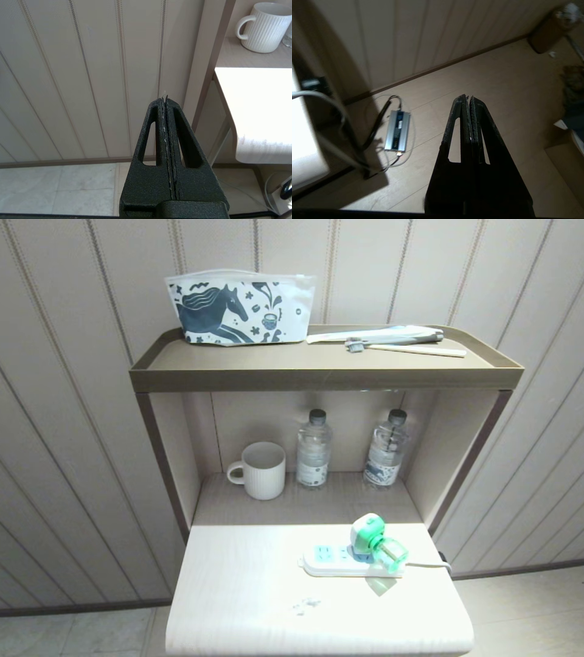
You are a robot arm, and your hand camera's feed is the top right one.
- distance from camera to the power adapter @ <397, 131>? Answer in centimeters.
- Approximately 107.9 cm
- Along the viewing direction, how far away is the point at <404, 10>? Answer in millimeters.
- Approximately 712 mm
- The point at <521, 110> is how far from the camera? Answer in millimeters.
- Approximately 1395 mm
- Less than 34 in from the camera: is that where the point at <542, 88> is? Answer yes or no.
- No
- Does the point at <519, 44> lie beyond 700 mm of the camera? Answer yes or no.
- Yes
